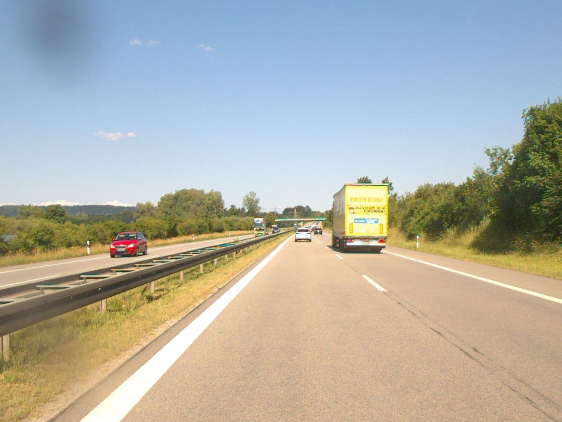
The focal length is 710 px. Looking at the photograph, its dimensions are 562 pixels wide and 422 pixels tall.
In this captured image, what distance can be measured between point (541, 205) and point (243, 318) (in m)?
27.3

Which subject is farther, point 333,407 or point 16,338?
point 16,338

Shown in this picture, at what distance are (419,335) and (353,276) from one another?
38.9 ft

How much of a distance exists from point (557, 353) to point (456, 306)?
5.12 metres

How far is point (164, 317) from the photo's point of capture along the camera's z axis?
38.4 feet

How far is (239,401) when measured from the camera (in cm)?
620

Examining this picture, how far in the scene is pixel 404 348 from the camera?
8994 mm

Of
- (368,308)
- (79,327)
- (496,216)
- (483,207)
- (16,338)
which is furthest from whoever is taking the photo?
(483,207)

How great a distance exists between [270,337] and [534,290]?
9598 mm

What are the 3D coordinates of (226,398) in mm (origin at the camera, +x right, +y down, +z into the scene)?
(-475, 1582, 6274)

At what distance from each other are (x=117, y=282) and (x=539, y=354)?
22.0ft

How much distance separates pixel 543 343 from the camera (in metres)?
9.33

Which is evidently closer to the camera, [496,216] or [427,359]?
[427,359]

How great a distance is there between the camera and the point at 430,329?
10675mm

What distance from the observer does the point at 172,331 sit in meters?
10.3

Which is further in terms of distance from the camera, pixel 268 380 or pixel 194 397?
pixel 268 380

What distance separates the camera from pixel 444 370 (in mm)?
7581

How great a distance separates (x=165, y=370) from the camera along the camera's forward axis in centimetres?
756

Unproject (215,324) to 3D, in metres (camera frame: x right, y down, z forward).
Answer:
(-1.02, 1.69, 11.07)

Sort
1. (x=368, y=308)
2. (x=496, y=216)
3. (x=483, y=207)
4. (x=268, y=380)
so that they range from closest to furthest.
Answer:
(x=268, y=380) → (x=368, y=308) → (x=496, y=216) → (x=483, y=207)

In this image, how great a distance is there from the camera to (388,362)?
801cm

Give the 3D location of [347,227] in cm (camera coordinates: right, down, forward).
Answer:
(386, 91, 4121)

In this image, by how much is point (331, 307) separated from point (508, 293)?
5140mm
